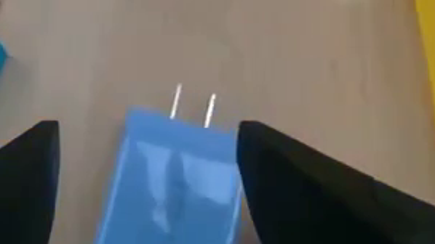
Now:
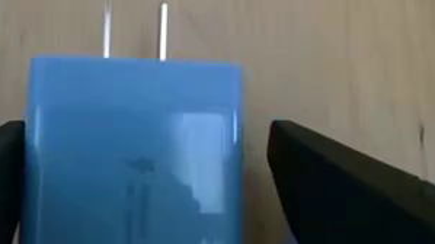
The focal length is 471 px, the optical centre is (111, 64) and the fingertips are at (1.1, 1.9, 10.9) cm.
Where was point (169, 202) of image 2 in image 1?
[195, 209]
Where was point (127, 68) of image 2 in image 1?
[183, 128]
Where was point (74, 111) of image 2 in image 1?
[148, 148]
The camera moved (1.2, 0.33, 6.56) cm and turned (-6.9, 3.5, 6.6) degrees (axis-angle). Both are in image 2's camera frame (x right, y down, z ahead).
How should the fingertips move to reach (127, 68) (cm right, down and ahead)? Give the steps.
In image 1: (183, 128)
Lens distortion: small
Without the rotation = (183, 128) rotated by (6.9, -3.5, -6.6) degrees = (157, 64)
Parallax in x = 157 - 127 = 30 px
Pixels from centre = 157 - 111 = 46 px
Depth = (focal length × move right - pixels from centre × move ahead) / parallax = (471 × 1.2 - 46 × 6.56) / 30 = (565.2 - 301.76) / 30 = 263.44 / 30 = 8.8 cm
Right of the camera = (x - centre x) × depth / focal length = (127 - 111) × 8.8 / 471 = 0.3 cm
Down from the camera = (y - centre y) × depth / focal length = (68 - 64) × 8.8 / 471 = 0.1 cm
From the fingertips = (right, down, depth) - fingertips = (0.3, 0.1, 8.8) - (1.1, 1.9, 10.9) = (-0.8, -1.8, -2.1) cm
Between the fingers? no
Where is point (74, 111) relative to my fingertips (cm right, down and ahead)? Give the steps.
In image 1: (148, 148)
Lens distortion: small
Without the rotation = (148, 148) rotated by (6.9, -3.5, -6.6) degrees = (125, 87)
Parallax in x = 125 - 74 = 51 px
Pixels from centre = 125 - 111 = 14 px
Depth = (focal length × move right - pixels from centre × move ahead) / parallax = (471 × 1.2 - 14 × 6.56) / 51 = (565.2 - 91.84) / 51 = 473.36 / 51 = 9.3 cm
Right of the camera = (x - centre x) × depth / focal length = (74 - 111) × 9.3 / 471 = -0.7 cm
Down from the camera = (y - centre y) × depth / focal length = (111 - 64) × 9.3 / 471 = 0.9 cm
From the fingertips = (right, down, depth) - fingertips = (-0.7, 0.9, 9.3) - (1.1, 1.9, 10.9) = (-1.8, -1.0, -1.6) cm
Between the fingers? maybe
